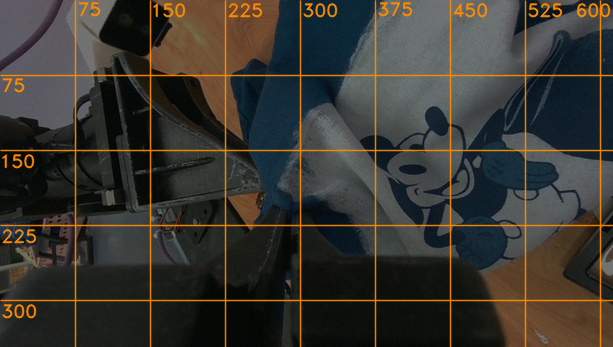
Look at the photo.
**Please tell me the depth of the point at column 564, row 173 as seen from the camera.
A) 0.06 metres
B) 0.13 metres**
B)

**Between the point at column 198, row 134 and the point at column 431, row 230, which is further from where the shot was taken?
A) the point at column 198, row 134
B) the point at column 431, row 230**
A)

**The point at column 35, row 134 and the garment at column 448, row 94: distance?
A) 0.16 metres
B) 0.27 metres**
B)

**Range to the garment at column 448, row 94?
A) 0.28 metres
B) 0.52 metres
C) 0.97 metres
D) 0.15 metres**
D)

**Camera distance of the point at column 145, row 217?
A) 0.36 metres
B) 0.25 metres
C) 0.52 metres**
C)

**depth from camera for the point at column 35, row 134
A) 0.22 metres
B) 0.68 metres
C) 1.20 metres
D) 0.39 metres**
A)

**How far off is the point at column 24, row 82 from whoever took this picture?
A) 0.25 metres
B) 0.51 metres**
B)

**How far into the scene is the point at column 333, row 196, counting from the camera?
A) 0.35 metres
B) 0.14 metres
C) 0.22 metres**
B)

